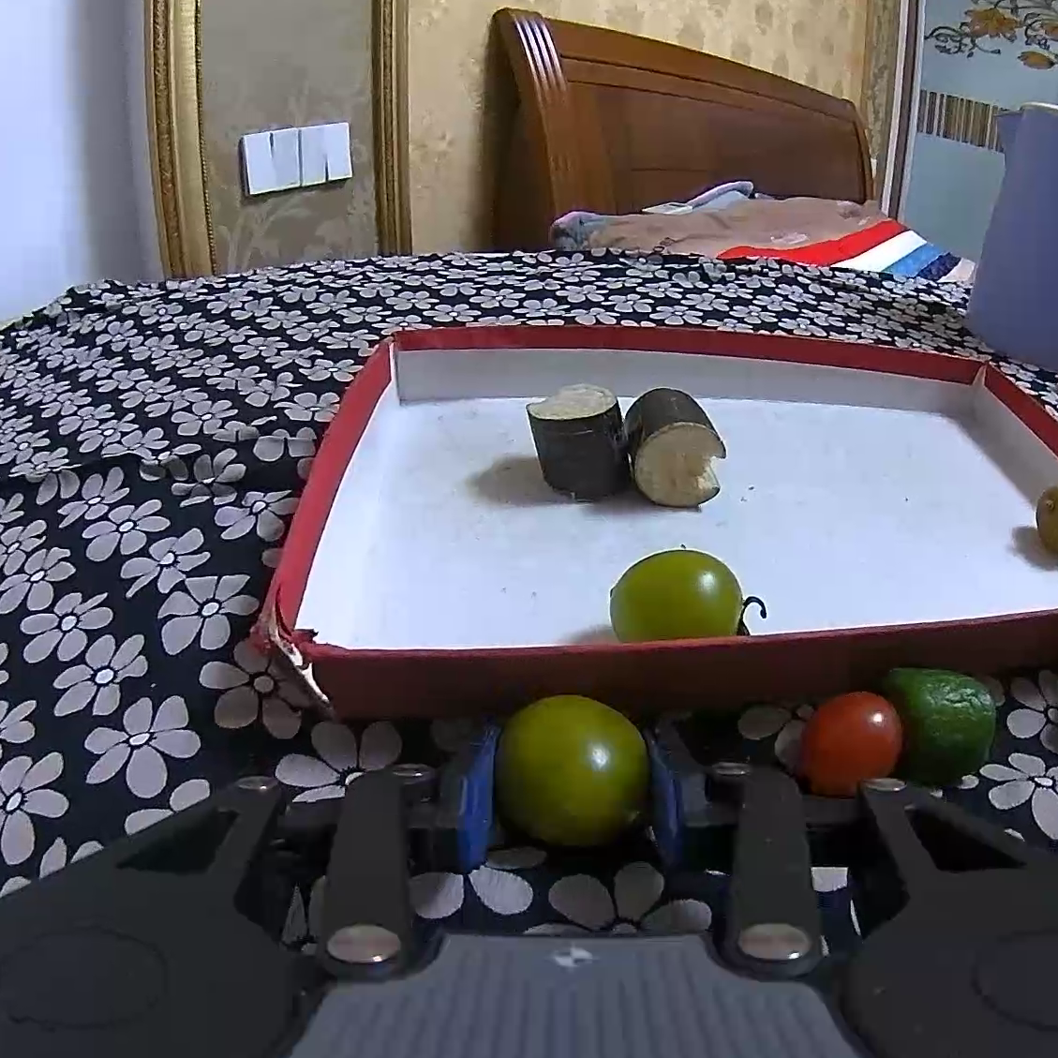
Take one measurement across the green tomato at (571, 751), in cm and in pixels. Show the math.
Actual span ≈ 3.1 cm
Edges: (571, 695), (571, 846)
Apparent span = 846 - 695 = 151 px
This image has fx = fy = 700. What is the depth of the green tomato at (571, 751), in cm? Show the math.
Distance = focal length × actual span / apparent span = 700 × 3.1 / 151 = 14.4 cm
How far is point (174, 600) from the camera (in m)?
0.209
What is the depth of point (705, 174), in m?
1.447
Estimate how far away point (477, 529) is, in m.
0.244
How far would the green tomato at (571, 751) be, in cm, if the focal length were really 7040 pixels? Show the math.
Distance = focal length × actual span / apparent span = 7040 × 3.1 / 151 = 144.5 cm
